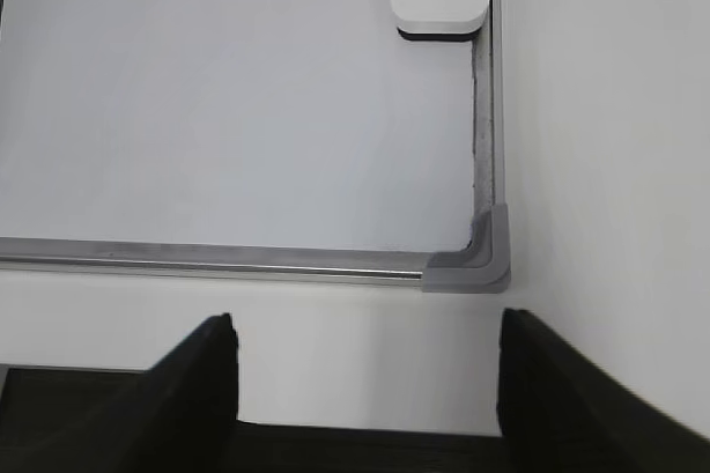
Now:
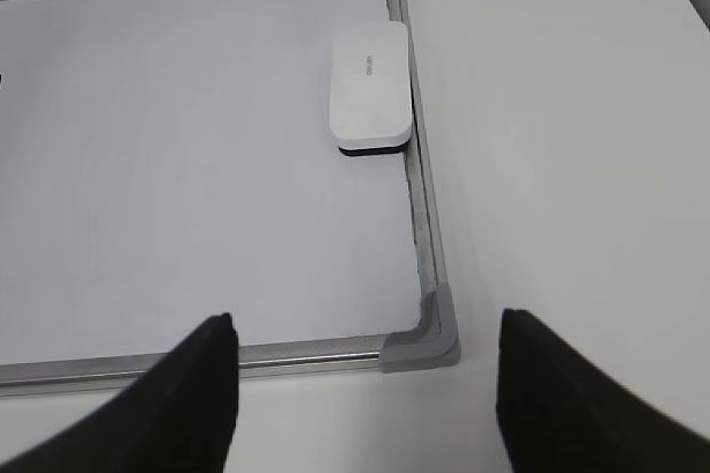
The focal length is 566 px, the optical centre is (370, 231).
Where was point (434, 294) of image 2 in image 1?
[488, 215]
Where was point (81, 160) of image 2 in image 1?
[109, 16]
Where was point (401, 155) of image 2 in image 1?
[470, 44]
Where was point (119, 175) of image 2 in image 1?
[150, 38]
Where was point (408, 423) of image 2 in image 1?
[444, 348]
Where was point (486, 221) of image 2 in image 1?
[558, 135]
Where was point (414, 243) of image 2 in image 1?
[472, 153]
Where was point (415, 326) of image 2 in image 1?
[464, 248]
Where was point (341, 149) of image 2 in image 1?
[400, 31]
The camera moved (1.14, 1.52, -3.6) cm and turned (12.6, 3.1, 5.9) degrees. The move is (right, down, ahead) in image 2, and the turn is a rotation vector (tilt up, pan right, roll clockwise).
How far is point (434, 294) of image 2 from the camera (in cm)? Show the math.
Same point in image 1: (488, 215)
Lens distortion: small
Without the rotation = (488, 215) rotated by (-12.6, -3.1, -5.9) degrees = (462, 329)
Shift in y = 329 - 294 = 35 px
Pixels from centre = 329 - 231 = 98 px
Depth = (focal length * move down - pixels from centre * move ahead) / shift = (566 * 1.52 - 98 * (-3.6)) / 35 = (860.32 - (-352.8)) / 35 = 1213.12 / 35 = 34.7 cm
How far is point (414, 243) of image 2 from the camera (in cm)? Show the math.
Same point in image 1: (472, 153)
Lens distortion: small
Without the rotation = (472, 153) rotated by (-12.6, -3.1, -5.9) degrees = (438, 270)
Shift in y = 270 - 243 = 27 px
Pixels from centre = 270 - 231 = 39 px
Depth = (focal length * move down - pixels from centre * move ahead) / shift = (566 * 1.52 - 39 * (-3.6)) / 27 = (860.32 - (-140.4)) / 27 = 1000.72 / 27 = 37.1 cm
